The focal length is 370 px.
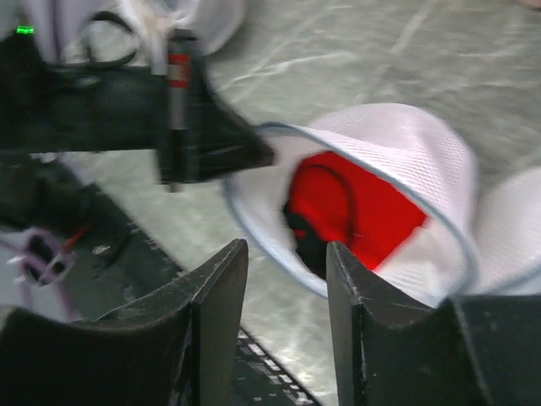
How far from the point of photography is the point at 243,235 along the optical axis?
401 mm

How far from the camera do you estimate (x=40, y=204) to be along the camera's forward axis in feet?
1.415

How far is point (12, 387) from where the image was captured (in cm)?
3.5

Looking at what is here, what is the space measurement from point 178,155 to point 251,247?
16.4 cm

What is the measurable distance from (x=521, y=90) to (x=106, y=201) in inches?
19.21

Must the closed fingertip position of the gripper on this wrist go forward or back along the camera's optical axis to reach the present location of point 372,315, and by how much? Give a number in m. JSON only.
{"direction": "back", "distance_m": 0.082}

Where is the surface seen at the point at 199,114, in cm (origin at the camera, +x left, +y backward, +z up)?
(4.8, -25.5, 6.0)

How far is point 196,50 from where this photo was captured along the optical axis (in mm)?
228

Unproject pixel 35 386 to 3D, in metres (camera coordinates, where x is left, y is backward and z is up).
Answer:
(0.023, -0.038, -0.018)

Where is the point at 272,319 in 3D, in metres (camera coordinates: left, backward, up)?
(-0.003, -0.362, -0.114)

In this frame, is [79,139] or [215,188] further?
[215,188]

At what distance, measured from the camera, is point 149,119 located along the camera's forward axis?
23.7 cm

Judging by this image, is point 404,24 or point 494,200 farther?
point 404,24

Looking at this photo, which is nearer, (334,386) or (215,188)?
(334,386)

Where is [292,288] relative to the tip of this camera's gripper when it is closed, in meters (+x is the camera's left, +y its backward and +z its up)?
(-0.015, -0.213, -0.066)

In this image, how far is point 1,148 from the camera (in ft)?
0.721

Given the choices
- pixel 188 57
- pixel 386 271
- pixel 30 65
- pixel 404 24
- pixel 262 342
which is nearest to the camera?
pixel 30 65

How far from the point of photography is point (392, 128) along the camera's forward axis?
0.885 ft

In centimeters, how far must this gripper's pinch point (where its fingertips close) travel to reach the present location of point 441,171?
13.3

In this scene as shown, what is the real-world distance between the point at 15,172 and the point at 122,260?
14.4 cm

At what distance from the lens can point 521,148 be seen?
0.313 metres

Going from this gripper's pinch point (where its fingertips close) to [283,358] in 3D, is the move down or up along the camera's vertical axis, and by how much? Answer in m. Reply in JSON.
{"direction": "down", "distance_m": 0.129}

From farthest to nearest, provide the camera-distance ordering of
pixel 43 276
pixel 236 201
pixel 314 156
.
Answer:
pixel 43 276 → pixel 314 156 → pixel 236 201

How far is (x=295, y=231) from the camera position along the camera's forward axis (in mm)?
288

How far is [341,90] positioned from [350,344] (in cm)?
36.8

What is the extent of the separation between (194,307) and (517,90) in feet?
1.232

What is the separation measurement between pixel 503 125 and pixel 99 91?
0.335 m
